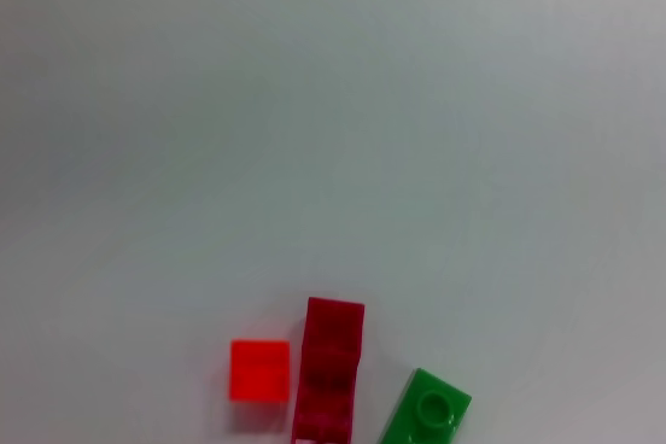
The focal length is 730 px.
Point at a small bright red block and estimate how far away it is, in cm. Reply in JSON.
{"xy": [258, 369], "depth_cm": 19.5}
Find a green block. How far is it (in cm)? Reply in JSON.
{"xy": [421, 442], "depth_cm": 19.0}
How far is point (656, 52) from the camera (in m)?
0.220
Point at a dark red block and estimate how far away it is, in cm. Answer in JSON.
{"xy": [328, 387], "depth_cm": 19.6}
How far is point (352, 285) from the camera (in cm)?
20.8
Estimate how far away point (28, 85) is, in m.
0.227
